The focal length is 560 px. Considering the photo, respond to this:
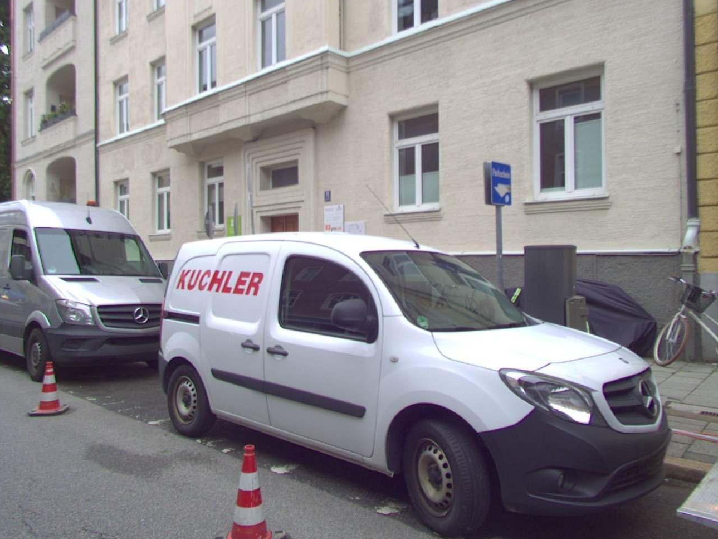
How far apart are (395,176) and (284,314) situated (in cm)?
790

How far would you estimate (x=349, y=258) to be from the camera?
377 cm

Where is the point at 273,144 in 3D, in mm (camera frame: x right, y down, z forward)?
(-2160, -3034, 13710)

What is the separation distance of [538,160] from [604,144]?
107 centimetres

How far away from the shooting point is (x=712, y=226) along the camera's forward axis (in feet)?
25.5

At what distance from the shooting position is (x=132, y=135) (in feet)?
60.8

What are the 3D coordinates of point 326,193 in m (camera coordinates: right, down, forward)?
(-0.75, -1.68, 12.59)

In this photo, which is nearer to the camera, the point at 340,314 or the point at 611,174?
the point at 340,314

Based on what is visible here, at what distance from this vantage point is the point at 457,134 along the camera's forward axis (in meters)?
10.3

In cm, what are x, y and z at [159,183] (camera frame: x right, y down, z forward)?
(-668, -278, 1812)

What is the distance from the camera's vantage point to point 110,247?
933 centimetres

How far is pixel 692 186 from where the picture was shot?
782cm

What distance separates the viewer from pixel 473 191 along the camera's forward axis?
400 inches

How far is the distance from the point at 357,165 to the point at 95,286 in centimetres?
633

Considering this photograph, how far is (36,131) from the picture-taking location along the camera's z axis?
2504 centimetres

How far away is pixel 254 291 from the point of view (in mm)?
4301

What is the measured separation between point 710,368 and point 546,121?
14.5ft

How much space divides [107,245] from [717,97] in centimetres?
947

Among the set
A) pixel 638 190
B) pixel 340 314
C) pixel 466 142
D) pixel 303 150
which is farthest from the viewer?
pixel 303 150

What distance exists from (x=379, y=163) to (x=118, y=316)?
6294 millimetres

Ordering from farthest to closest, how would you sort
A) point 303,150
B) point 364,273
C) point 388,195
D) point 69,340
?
point 303,150 → point 388,195 → point 69,340 → point 364,273

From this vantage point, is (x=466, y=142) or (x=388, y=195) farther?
(x=388, y=195)

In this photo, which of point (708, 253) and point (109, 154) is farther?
point (109, 154)
